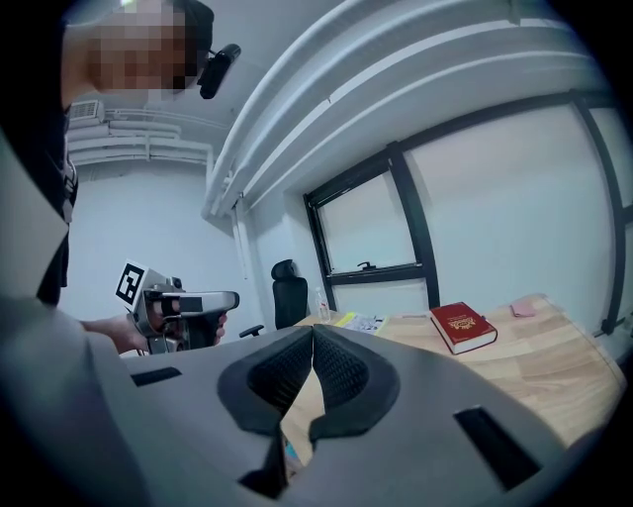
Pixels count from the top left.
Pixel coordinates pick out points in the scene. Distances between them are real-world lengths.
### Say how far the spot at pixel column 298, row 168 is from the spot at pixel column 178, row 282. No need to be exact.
approximately 124 centimetres

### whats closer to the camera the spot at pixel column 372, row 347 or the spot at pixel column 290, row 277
the spot at pixel column 372, row 347

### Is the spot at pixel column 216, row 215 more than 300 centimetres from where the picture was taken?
no

